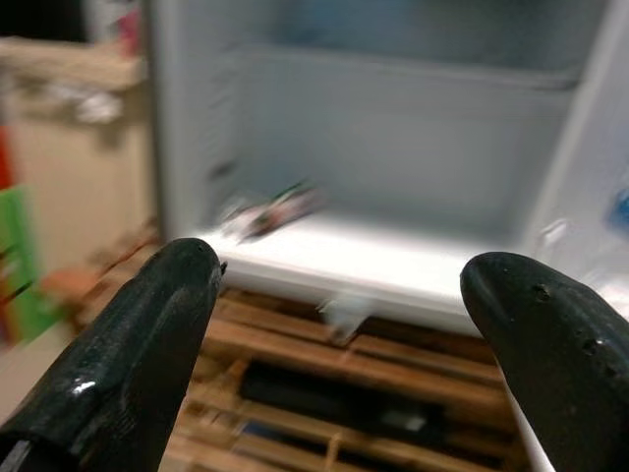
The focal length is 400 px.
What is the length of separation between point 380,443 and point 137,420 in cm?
42.7

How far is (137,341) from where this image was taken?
0.063m

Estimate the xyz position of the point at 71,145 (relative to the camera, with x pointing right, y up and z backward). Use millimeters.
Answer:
(-567, 194, -910)

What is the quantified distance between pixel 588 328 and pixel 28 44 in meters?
1.131

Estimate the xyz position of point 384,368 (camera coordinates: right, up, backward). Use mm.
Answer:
(63, -126, -355)

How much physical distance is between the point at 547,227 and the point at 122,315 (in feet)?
1.247

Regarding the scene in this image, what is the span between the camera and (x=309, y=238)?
45.7cm

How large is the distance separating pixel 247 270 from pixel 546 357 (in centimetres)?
35.7

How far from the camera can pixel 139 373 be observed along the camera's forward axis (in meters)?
0.061

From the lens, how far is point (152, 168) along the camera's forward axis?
1.249 feet

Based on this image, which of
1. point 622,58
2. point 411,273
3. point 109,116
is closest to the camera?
point 622,58

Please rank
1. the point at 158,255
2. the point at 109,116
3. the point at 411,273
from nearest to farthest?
the point at 158,255 < the point at 411,273 < the point at 109,116

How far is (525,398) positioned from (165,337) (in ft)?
0.235

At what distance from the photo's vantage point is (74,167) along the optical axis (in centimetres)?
92.9

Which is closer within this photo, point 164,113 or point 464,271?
point 464,271

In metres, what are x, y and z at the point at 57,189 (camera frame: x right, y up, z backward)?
(-0.634, 0.097, -0.964)

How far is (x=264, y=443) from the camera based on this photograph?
0.462 m

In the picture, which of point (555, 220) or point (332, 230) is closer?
point (555, 220)

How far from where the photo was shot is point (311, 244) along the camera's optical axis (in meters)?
0.446

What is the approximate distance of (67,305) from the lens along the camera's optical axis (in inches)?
15.26

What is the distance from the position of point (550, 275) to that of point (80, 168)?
105.3 centimetres

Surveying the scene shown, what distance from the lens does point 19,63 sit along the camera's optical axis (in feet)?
2.775

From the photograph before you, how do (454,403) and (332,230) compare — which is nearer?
(454,403)
